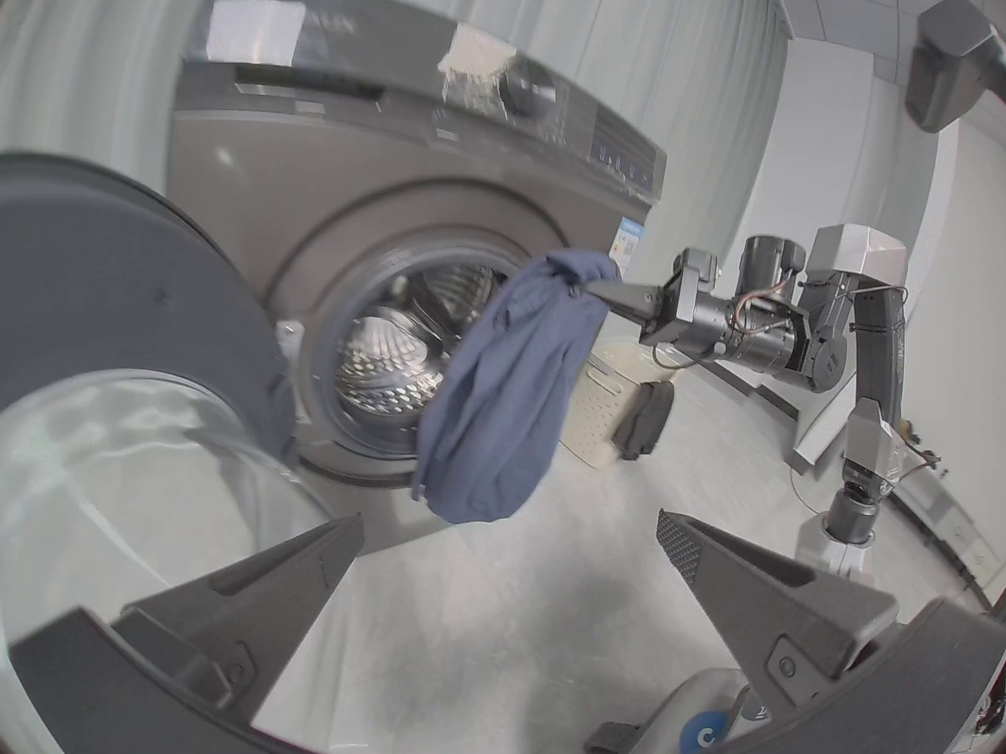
Question: Could you check if the cream perforated laundry basket near 610,379 is to the left or right of the washing machine near 373,157 in this image? Return JSON.
Answer: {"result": "right"}

Question: Considering only width, is the navy blue garment near 490,427 narrow enough to pass between fingers opened to 6 centimetres? Return JSON.
Answer: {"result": false}

Question: i want the navy blue garment near 490,427 where the cream perforated laundry basket near 610,379 is. how far left/right, up/down and forward/back in camera terms? (in centimeters) Positive means right and down and forward. Return JSON.
Answer: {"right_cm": 31.6, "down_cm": -0.8, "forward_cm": 57.8}

Question: Which way does the cream perforated laundry basket near 610,379 need to move relative to the camera to reach the washing machine near 373,157, farther or closer? Return JSON.
Answer: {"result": "closer"}

